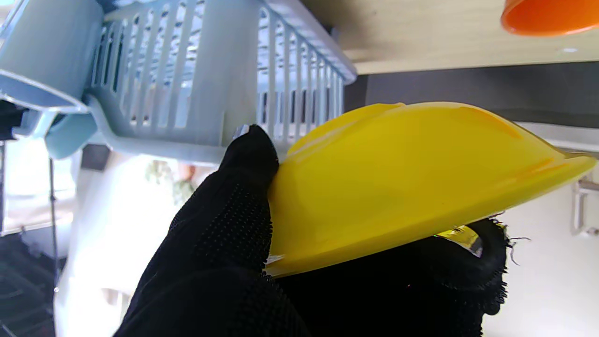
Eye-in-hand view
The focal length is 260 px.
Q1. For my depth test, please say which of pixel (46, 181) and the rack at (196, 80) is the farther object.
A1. pixel (46, 181)

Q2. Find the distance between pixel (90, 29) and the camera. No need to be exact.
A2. 237 mm

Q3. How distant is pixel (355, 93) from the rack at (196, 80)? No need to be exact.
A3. 468 mm

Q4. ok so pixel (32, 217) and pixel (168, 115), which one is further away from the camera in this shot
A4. pixel (32, 217)

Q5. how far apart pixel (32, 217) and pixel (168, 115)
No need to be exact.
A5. 3235 mm

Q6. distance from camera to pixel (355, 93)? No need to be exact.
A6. 580 mm

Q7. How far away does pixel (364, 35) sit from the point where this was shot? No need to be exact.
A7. 363 mm

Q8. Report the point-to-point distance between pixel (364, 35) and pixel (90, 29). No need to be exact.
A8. 325 mm

